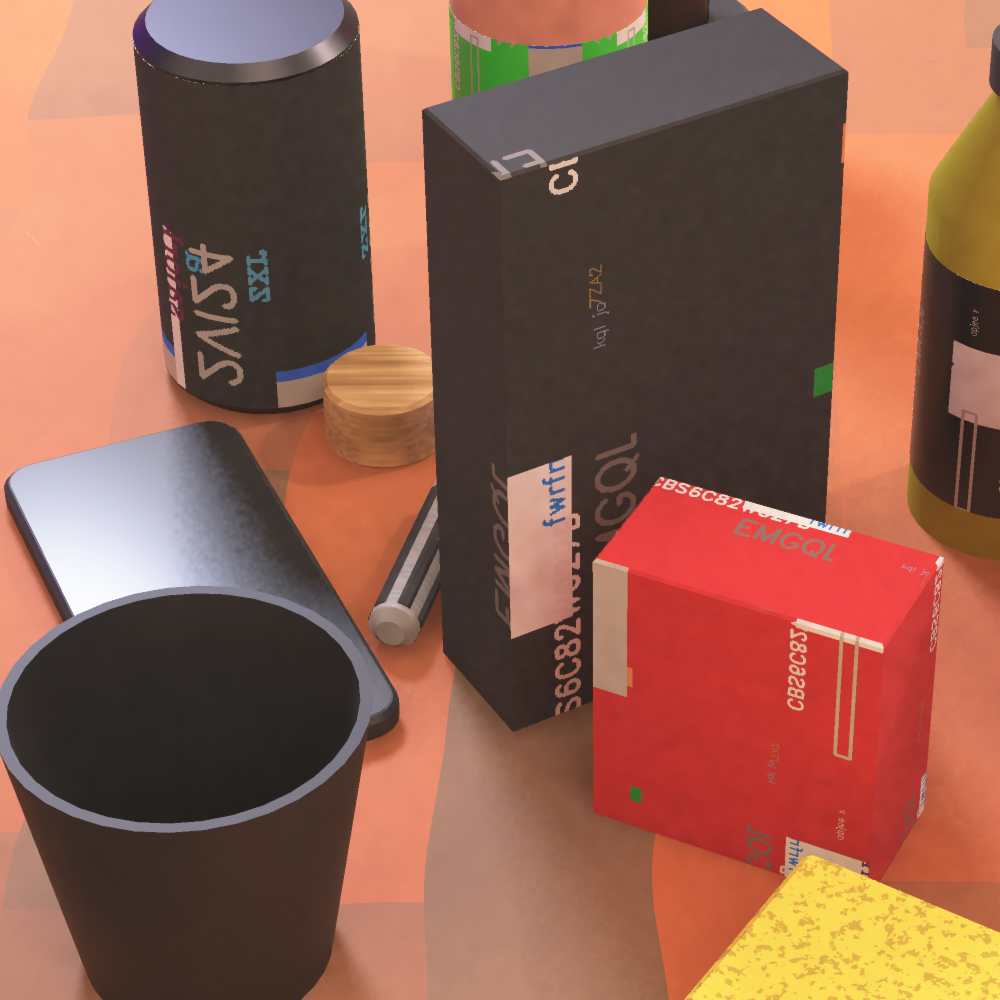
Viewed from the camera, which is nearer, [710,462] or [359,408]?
[710,462]

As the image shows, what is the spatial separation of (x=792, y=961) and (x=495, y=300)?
0.17 m

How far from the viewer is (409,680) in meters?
0.88

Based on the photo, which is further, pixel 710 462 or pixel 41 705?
pixel 710 462

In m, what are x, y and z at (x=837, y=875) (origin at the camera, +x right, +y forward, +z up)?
(0.080, 0.763, -0.089)

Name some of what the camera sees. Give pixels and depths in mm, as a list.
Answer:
- can (256, 194): 930 mm
- cup (192, 750): 805 mm

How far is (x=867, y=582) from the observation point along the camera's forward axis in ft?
2.54

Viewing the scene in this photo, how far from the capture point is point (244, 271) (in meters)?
0.95

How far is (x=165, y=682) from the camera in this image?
2.608 feet

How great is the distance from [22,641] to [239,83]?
0.17 m

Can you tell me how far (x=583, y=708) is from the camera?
34.18 inches

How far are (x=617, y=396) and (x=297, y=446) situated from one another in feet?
0.59

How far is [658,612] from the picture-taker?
0.78 metres

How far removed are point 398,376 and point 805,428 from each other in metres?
0.15

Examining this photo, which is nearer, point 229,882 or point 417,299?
point 229,882

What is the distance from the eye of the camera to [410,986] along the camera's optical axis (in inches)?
30.94

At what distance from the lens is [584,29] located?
951 millimetres

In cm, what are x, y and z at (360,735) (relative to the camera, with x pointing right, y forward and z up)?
(-3.2, 74.1, -5.5)
